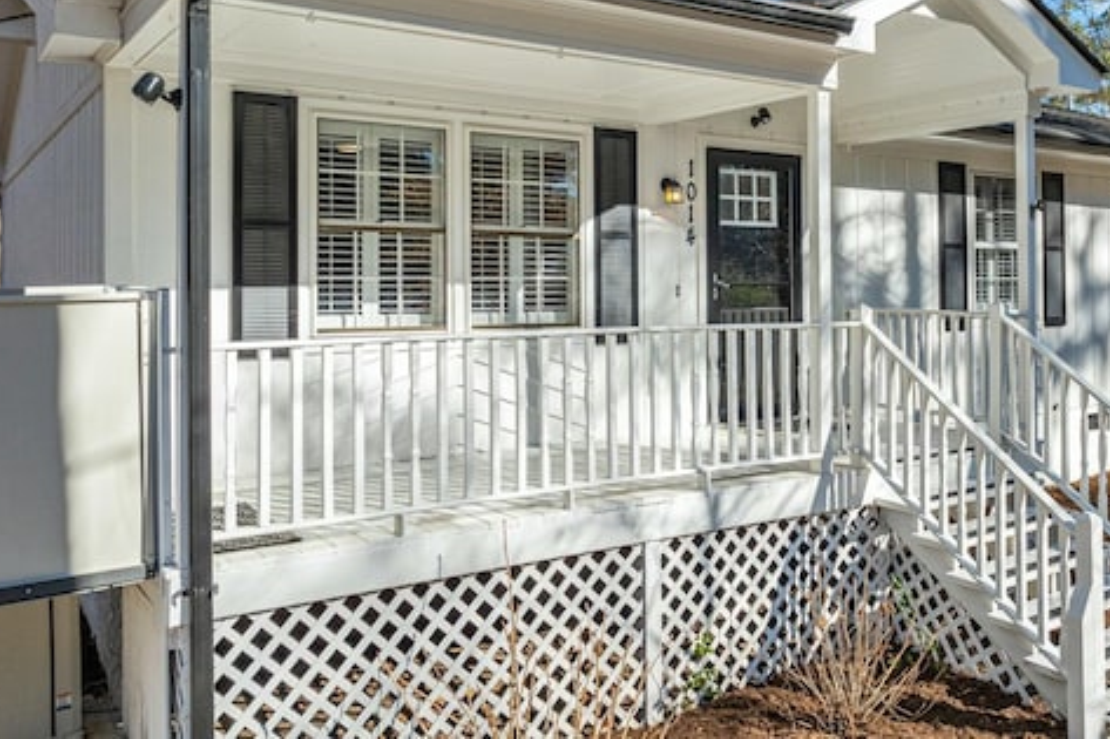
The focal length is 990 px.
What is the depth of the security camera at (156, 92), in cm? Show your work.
Edge pixels: (132, 84), (182, 103)
Real span ≈ 21.6 cm
Apparent span = √((182 − 132)² + (103 − 84)²) = 53 px
Depth = focal length × real span / apparent span = 990 × 21.6 / 53 = 403.5 cm
